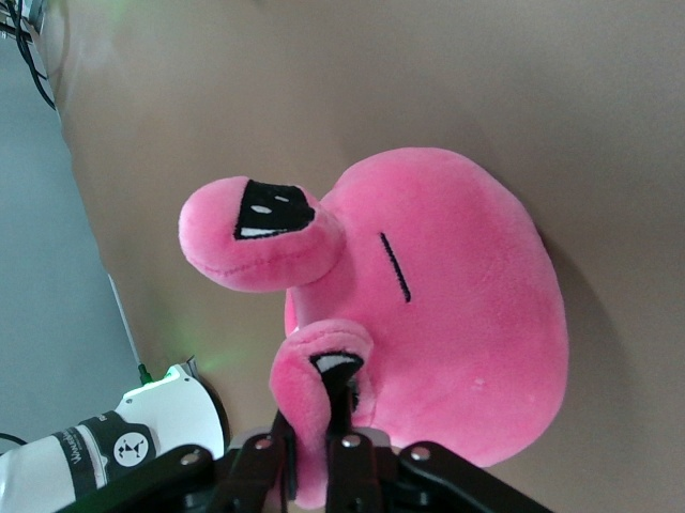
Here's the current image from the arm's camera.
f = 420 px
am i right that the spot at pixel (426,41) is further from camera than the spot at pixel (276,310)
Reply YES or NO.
NO
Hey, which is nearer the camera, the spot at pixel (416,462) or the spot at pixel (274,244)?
The spot at pixel (416,462), I think.
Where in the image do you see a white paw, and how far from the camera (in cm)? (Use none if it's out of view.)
none
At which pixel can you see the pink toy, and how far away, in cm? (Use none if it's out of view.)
(428,320), 16 centimetres
